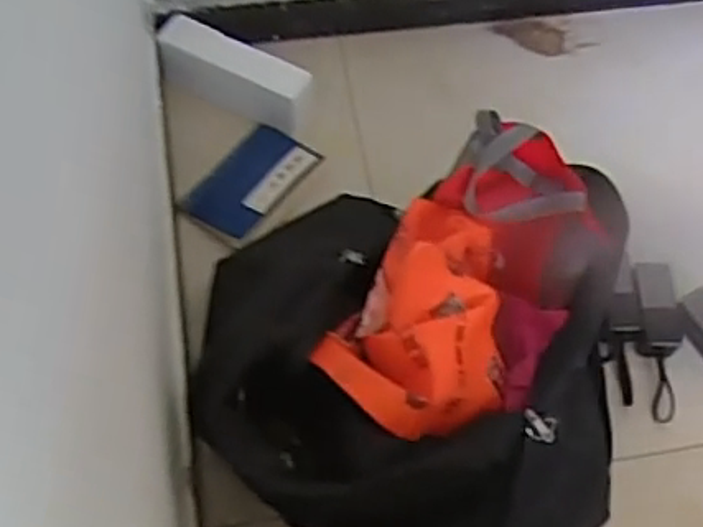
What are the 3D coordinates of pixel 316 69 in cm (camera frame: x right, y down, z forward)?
(-5.6, -31.2, 148.3)

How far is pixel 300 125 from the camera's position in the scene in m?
1.398

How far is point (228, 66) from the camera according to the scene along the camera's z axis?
1361mm

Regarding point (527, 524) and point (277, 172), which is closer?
point (527, 524)

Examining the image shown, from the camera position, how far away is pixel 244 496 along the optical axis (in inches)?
46.84

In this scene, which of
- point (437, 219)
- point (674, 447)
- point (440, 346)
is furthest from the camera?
point (674, 447)

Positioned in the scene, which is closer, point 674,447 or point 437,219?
point 437,219

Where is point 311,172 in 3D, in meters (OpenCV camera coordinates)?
(-0.057, -0.132, 1.332)

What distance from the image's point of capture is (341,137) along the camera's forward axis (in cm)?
142.5

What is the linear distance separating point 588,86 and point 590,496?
0.715 m

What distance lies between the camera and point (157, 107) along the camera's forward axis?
1366 millimetres

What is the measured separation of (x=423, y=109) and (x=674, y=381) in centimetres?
62.8

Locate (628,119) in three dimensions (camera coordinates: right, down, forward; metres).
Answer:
(0.474, -0.247, 1.561)

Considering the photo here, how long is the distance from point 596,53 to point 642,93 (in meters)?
0.114

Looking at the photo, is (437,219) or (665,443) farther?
(665,443)

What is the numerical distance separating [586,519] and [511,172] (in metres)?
0.447

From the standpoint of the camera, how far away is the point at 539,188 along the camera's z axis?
108.8cm

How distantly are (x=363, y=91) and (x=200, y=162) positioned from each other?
12.24 inches

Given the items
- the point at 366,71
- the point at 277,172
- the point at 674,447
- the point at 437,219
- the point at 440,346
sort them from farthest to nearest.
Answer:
the point at 366,71 → the point at 277,172 → the point at 674,447 → the point at 437,219 → the point at 440,346

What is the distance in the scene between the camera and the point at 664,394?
1.226 meters

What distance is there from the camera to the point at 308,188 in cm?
133.2

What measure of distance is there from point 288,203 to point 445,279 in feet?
1.367

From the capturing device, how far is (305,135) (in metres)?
1.398
